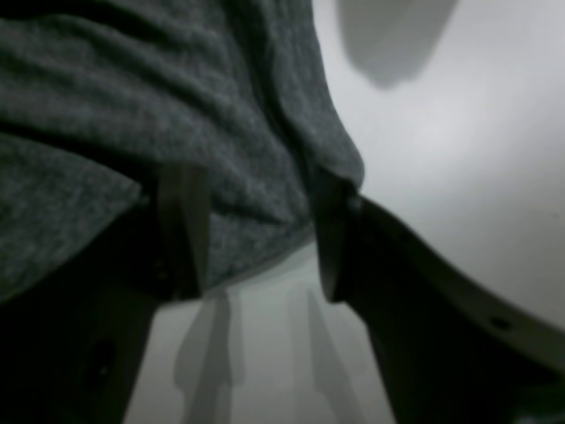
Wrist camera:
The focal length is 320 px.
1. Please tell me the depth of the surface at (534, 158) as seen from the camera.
Approximately 240 mm
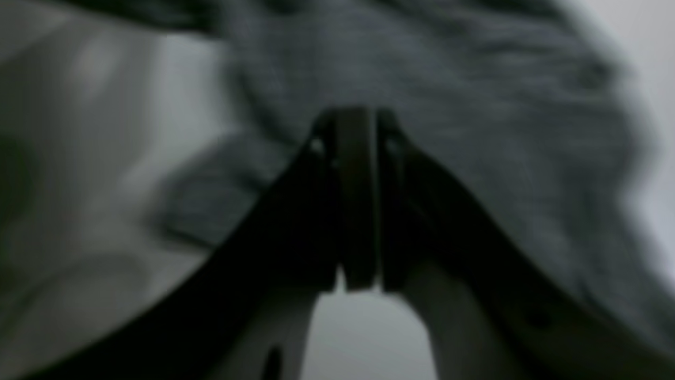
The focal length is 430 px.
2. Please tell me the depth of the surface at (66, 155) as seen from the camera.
Approximately 231 mm
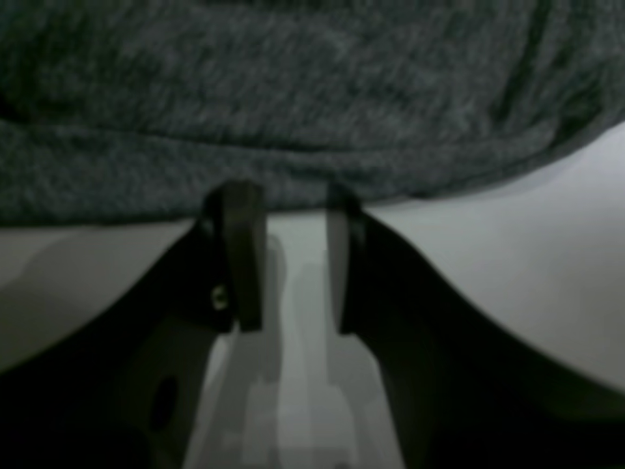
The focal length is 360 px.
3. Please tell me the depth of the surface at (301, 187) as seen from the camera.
Approximately 135 mm
